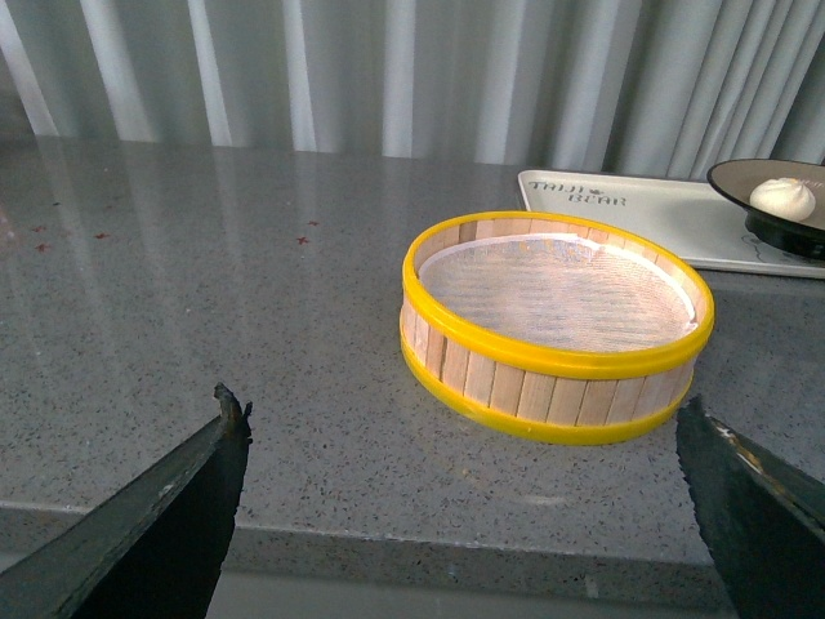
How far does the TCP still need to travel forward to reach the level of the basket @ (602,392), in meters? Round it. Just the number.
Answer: 0.16
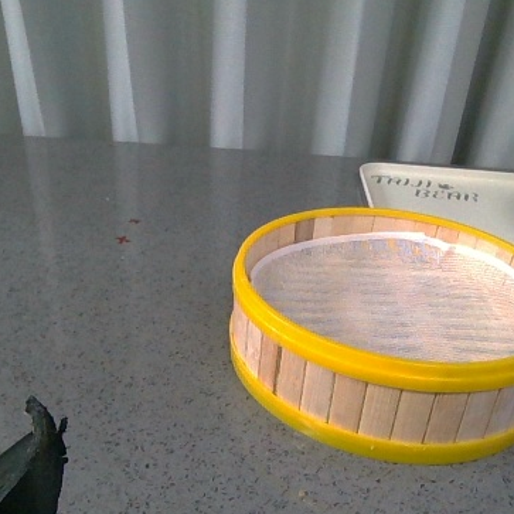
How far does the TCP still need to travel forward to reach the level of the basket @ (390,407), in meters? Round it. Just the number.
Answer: 0.16
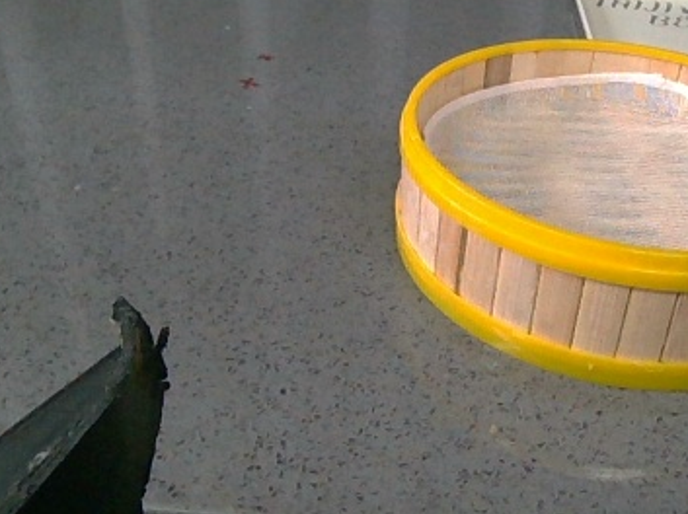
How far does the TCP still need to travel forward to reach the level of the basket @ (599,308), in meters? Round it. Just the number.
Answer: 0.16
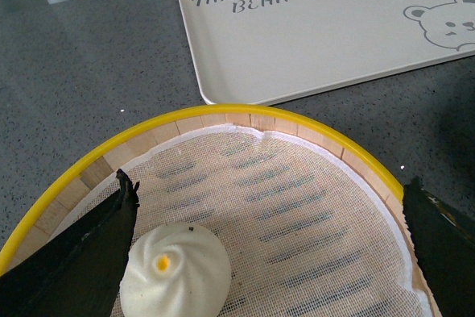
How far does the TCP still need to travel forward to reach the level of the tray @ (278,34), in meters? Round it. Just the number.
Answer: 0.32
